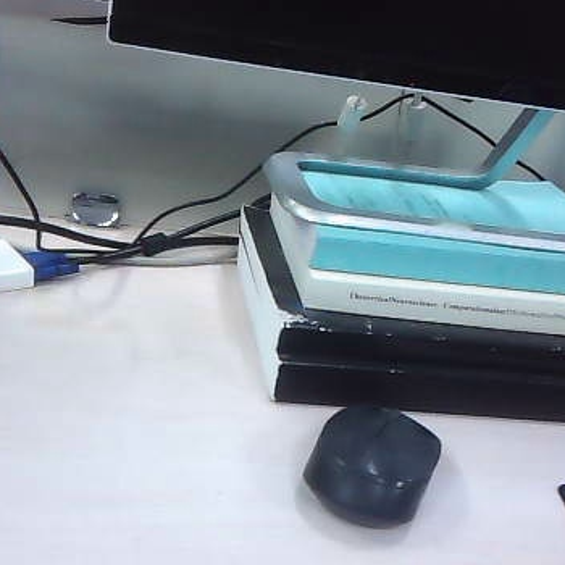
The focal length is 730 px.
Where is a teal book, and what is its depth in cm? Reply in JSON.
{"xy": [539, 207], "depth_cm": 34.5}
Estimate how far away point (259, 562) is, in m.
0.213
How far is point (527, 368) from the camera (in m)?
0.299
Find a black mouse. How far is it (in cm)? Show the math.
Position in the image: (370, 465)
Opposite edges: (318, 441), (424, 488)
Size in pixels = √((424 - 318)² + (488 - 441)²) = 116 px
Real size ≈ 3.6 cm
Depth = focal length × real size / size in pixels = 730 × 3.6 / 116 = 22.7 cm
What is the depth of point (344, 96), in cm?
36.3
